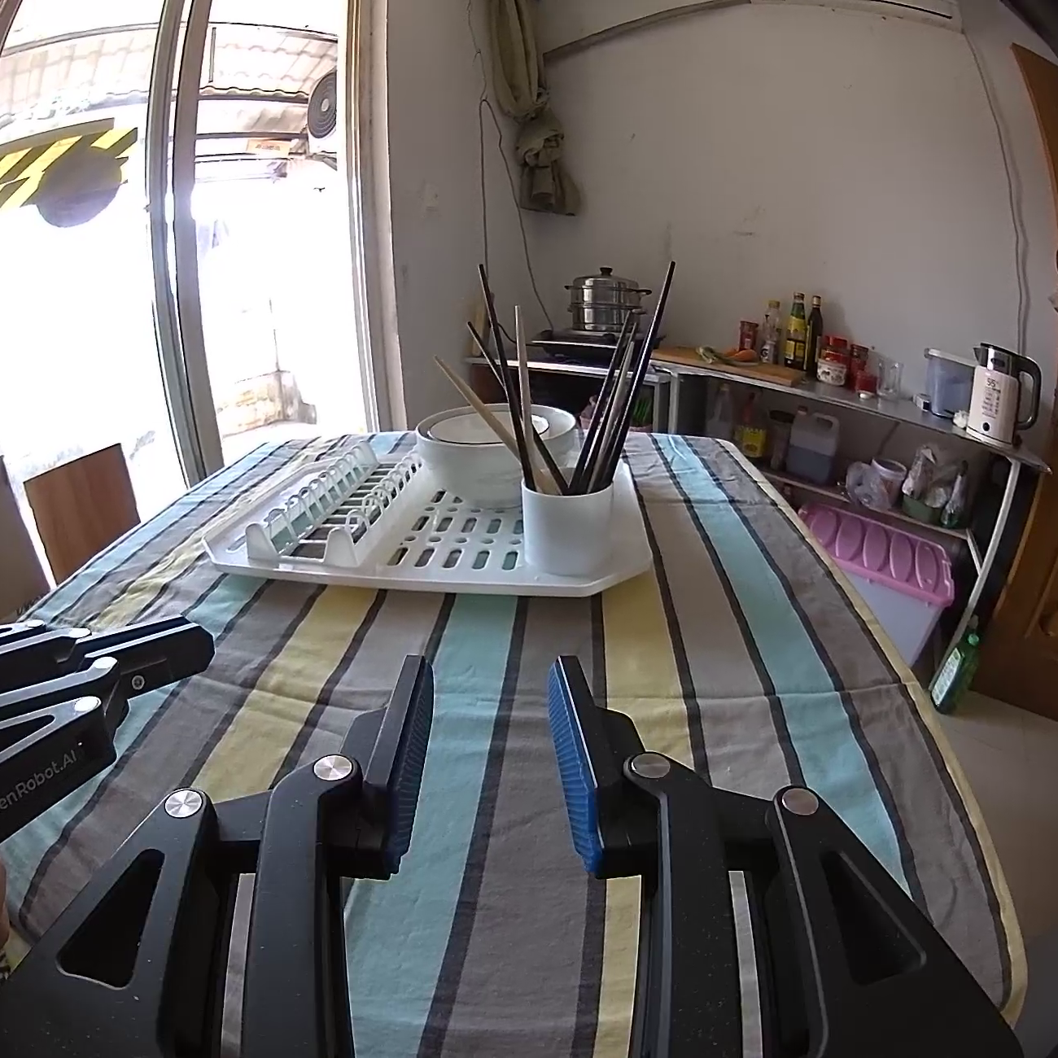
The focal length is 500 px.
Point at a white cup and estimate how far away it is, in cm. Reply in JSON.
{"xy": [564, 531], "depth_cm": 34.7}
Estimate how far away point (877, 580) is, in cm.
99.9
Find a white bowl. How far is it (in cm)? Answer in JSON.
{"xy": [469, 465], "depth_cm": 43.3}
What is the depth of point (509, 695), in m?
0.274
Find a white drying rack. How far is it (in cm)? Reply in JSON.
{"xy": [401, 545], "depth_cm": 42.6}
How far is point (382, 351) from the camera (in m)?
1.547
